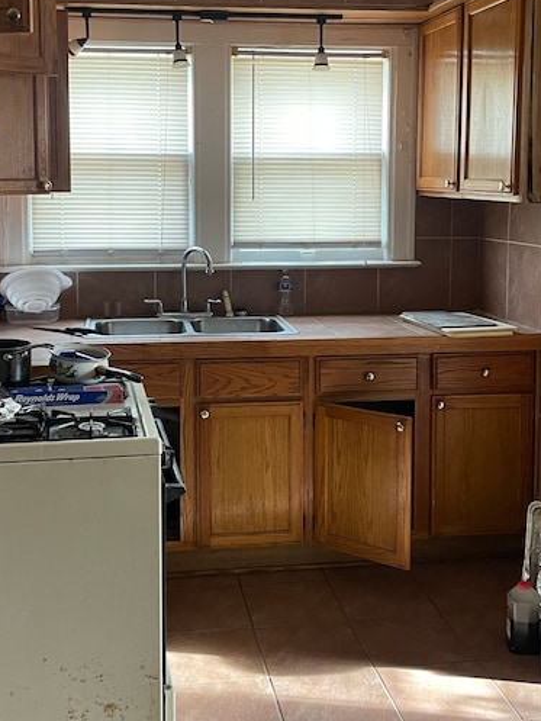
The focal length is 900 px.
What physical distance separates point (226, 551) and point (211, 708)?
0.89 metres

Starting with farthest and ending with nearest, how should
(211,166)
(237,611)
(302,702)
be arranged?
(211,166) > (237,611) > (302,702)

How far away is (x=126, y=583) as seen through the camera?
7.09 ft

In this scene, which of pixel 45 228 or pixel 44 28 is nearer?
pixel 44 28

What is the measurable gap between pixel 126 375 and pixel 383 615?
1289 mm

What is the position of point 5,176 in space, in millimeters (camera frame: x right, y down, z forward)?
(-942, -653, 3102)

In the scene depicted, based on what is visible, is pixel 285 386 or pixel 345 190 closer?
pixel 285 386

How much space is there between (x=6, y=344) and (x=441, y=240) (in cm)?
219

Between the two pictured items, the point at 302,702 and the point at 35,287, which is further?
the point at 35,287

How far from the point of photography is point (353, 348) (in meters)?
3.41

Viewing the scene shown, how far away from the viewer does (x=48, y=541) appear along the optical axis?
6.94ft

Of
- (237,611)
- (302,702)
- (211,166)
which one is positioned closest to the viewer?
(302,702)

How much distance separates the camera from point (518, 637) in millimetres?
2969

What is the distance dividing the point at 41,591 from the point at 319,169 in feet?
7.88

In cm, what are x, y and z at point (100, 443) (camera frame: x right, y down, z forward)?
(-40, 19, 210)

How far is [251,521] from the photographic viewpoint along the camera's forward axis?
3449mm

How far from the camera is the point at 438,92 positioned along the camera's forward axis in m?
3.69

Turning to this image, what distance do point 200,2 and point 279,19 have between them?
1.39ft

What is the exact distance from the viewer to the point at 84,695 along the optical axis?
86.0 inches

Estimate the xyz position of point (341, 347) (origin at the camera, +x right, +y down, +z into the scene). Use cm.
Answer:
(27, -5, 340)

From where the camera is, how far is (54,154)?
3277mm

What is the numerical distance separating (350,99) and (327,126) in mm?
159

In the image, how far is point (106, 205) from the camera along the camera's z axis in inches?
150
